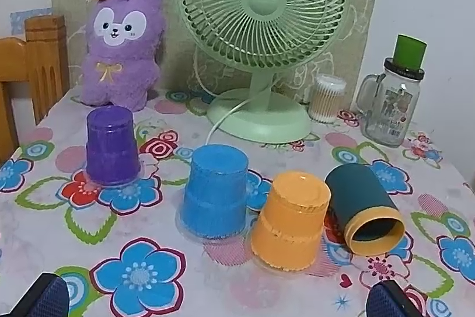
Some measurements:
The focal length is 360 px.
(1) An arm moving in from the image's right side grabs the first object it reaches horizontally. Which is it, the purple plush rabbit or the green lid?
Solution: the green lid
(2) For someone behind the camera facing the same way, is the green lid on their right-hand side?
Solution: yes
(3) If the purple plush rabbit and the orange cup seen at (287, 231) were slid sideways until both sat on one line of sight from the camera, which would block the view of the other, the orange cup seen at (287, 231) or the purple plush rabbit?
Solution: the orange cup
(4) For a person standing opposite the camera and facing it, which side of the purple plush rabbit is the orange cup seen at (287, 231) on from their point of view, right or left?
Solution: left
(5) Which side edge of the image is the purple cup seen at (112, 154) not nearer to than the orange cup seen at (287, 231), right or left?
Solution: right
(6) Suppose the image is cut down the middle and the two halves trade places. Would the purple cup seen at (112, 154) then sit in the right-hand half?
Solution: yes
